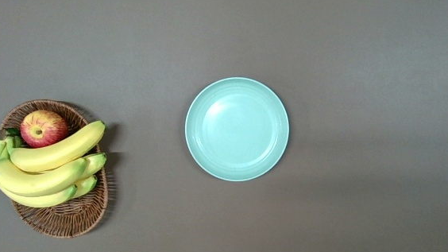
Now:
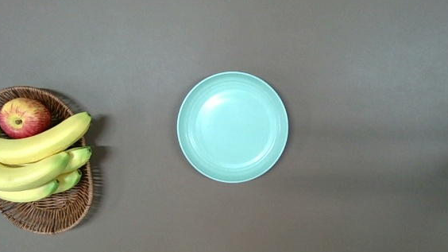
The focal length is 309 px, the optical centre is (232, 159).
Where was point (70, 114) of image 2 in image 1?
[85, 123]
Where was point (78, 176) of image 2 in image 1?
[94, 181]
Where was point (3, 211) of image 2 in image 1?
[24, 218]
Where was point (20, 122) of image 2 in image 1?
[40, 132]
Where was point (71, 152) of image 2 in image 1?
[88, 158]
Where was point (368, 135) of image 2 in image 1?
[364, 131]
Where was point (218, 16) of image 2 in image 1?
[219, 27]
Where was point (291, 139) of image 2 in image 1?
[291, 139]
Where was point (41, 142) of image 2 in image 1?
[60, 150]
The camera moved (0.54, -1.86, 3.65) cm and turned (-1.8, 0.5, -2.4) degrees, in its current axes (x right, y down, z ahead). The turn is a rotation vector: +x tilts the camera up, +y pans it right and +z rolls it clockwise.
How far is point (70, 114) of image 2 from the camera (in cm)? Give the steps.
Same point in image 1: (85, 123)
Lens distortion: small
Without the rotation = (85, 123) rotated by (1.8, -0.5, 2.4) degrees = (83, 107)
Disparity in x = 83 - 70 = 13 px
Pixels from centre = 83 - 232 = -149 px
Depth = (focal length · move right - pixels from centre · move ahead) / disparity = (309 · 0.54 - (-149) · 3.65) / 13 = (166.86 - (-543.85)) / 13 = 710.71 / 13 = 54.7 cm
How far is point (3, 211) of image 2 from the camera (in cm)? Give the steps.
Same point in image 1: (24, 218)
Lens distortion: small
Without the rotation = (24, 218) rotated by (1.8, -0.5, 2.4) degrees = (19, 200)
Disparity in x = 19 - 3 = 16 px
Pixels from centre = 19 - 232 = -213 px
Depth = (focal length · move right - pixels from centre · move ahead) / disparity = (309 · 0.54 - (-213) · 3.65) / 16 = (166.86 - (-777.45)) / 16 = 944.31 / 16 = 59.0 cm
